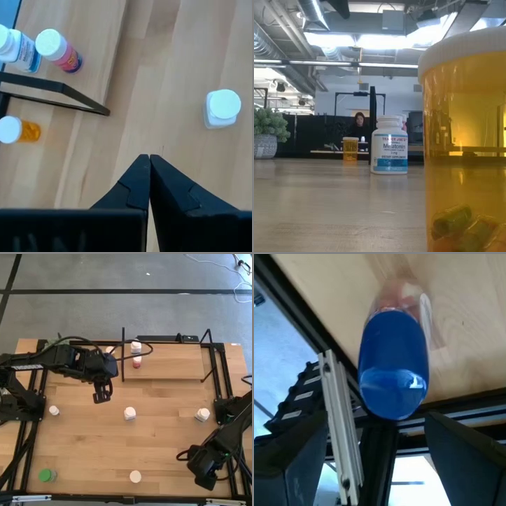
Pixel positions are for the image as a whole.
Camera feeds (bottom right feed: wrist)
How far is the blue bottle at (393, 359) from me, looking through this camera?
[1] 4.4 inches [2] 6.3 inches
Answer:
1
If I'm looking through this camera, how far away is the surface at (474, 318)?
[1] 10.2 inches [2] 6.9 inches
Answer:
2
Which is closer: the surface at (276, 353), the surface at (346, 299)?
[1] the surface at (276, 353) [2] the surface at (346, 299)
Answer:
2
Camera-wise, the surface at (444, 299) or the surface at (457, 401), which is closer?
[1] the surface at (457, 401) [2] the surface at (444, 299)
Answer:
2
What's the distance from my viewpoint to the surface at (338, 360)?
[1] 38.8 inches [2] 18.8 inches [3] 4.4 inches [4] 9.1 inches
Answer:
4
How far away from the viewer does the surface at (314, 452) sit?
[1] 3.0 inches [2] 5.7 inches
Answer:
1
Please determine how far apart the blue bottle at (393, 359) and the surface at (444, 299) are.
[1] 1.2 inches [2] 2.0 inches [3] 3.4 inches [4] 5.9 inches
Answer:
3
